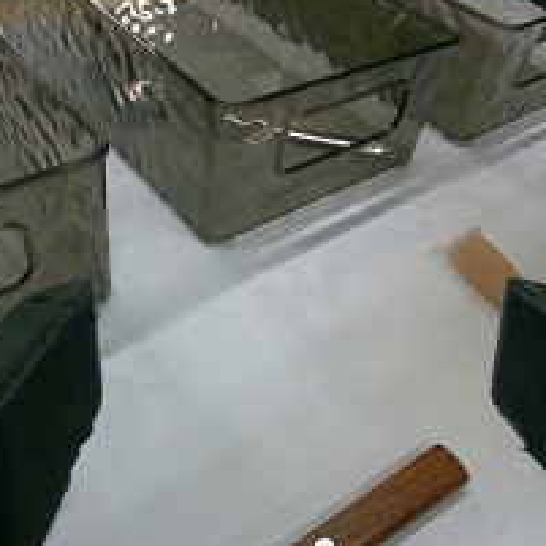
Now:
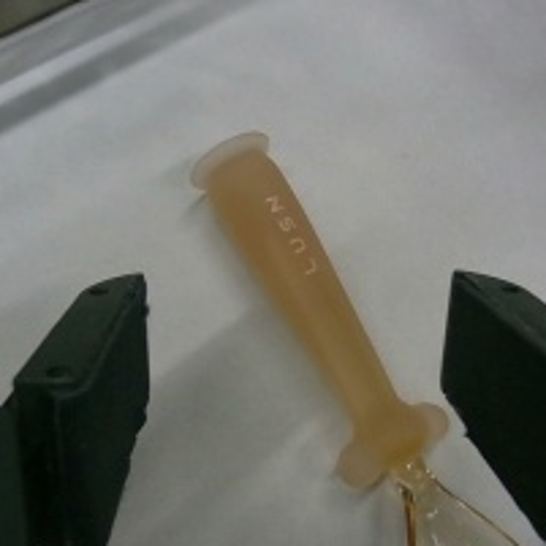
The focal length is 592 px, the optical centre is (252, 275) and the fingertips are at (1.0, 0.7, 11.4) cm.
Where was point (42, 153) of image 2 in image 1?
[366, 240]
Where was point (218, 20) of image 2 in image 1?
[432, 189]
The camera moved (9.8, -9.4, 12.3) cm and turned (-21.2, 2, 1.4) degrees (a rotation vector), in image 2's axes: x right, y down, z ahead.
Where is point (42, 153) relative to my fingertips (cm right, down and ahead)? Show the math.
Same point in image 1: (366, 240)
Lens distortion: small
With the camera's turn undone = (366, 240) rotated by (21.2, -2, -1.4) degrees = (351, 2)
Parallax in x = 351 - 42 = 309 px
Pixels from centre = 351 - 252 = 99 px
Depth = (focal length · move right - pixels from centre · move ahead) / parallax = (592 · 9.8 - 99 · 12.3) / 309 = (5801.6 - 1217.7) / 309 = 4583.9 / 309 = 14.8 cm
Right of the camera = (x - centre x) · depth / focal length = (42 - 252) · 14.8 / 592 = -5.2 cm
Down from the camera = (y - centre y) · depth / focal length = (153 - 275) · 14.8 / 592 = -3.1 cm
From the fingertips = (right, down, depth) - fingertips = (-5.2, -3.1, 14.8) - (1.0, 0.7, 11.4) = (-6.2, -3.8, 3.4) cm
Would the fingertips close on that exact spot? no
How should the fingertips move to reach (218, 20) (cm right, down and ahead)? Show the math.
Same point in image 1: (432, 189)
Lens distortion: small
With the camera's turn undone = (432, 189) rotated by (21.2, -2, -1.4) degrees = (427, -62)
Parallax in x = 427 - 218 = 209 px
Pixels from centre = 427 - 252 = 175 px
Depth = (focal length · move right - pixels from centre · move ahead) / parallax = (592 · 9.8 - 175 · 12.3) / 209 = (5801.6 - 2152.5) / 209 = 3649.1 / 209 = 17.5 cm
Right of the camera = (x - centre x) · depth / focal length = (218 - 252) · 17.5 / 592 = -1.0 cm
Down from the camera = (y - centre y) · depth / focal length = (20 - 275) · 17.5 / 592 = -7.5 cm
From the fingertips = (right, down, depth) - fingertips = (-1.0, -7.5, 17.5) - (1.0, 0.7, 11.4) = (-2.0, -8.2, 6.1) cm
Would the fingertips close on that exact spot? no
